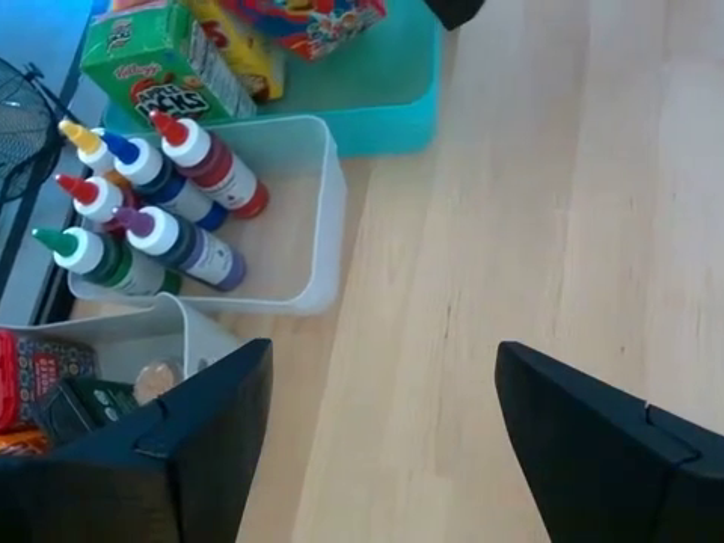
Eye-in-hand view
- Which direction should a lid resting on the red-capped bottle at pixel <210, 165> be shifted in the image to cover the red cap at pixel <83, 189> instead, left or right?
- left
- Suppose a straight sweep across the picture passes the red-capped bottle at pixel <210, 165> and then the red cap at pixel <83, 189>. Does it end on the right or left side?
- left
